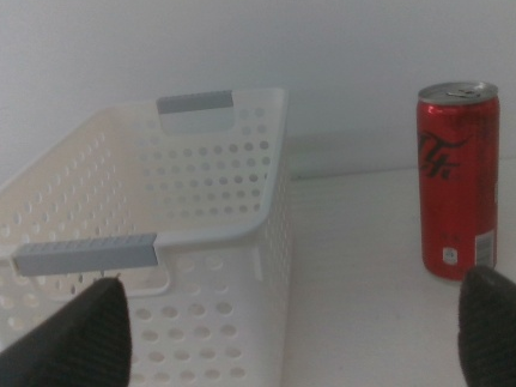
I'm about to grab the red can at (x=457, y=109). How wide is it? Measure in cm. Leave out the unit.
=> 5.4
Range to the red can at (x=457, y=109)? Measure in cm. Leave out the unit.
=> 36.3
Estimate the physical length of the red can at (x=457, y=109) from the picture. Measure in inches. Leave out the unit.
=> 5.9
